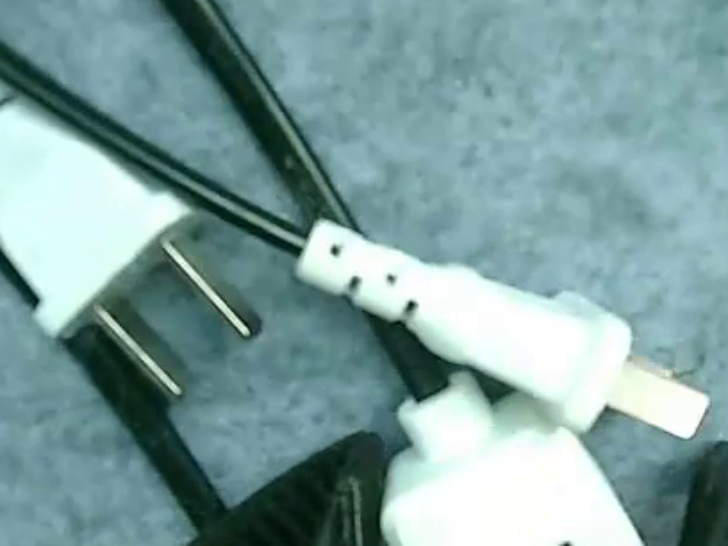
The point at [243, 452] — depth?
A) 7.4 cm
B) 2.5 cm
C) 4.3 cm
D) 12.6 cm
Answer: D
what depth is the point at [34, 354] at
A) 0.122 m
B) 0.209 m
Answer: A
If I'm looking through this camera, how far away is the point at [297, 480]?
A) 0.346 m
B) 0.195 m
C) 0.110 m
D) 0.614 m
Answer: C
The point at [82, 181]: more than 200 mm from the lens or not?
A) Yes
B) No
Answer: B
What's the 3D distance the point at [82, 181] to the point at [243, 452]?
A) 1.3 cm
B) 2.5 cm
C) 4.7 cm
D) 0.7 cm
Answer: C
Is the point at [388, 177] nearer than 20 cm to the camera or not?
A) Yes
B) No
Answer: A
